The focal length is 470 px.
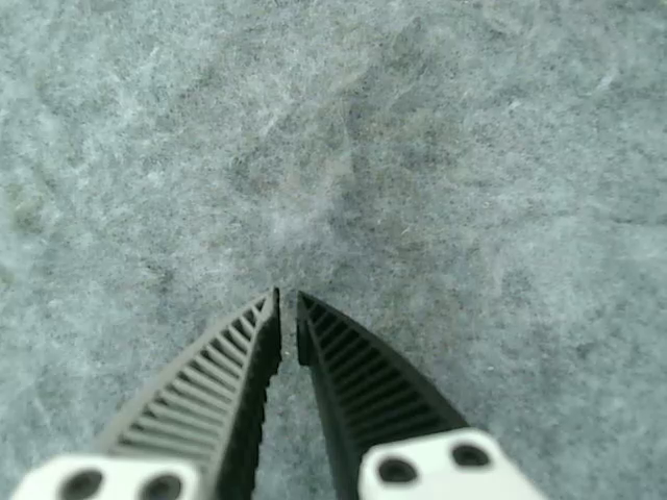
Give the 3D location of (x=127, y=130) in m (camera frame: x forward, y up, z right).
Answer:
(0.151, 0.039, -0.065)

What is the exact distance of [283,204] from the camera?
0.15 metres

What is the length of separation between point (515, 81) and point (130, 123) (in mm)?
126

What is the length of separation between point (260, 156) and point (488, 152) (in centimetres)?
7.3

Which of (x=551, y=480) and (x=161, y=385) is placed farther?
(x=551, y=480)

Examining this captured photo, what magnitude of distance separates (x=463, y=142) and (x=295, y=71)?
0.06m

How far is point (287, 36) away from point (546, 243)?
108 mm

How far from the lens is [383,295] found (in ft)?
0.46

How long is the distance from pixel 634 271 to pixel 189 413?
0.435 ft

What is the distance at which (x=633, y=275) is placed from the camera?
143 mm

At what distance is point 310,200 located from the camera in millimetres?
147

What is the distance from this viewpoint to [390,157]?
15.0 centimetres

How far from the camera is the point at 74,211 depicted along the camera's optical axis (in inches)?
5.74

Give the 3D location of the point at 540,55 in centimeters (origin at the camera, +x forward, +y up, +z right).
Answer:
(15.7, 6.6, 6.9)

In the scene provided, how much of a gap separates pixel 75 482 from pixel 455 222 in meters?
0.12

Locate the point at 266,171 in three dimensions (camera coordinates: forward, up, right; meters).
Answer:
(0.149, 0.026, -0.021)

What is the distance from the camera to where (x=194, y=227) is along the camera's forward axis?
14.5 cm

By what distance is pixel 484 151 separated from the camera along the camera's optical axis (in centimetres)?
15.1

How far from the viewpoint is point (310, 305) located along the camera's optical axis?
0.13 m

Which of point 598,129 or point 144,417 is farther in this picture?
point 598,129

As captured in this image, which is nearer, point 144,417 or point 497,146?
point 144,417
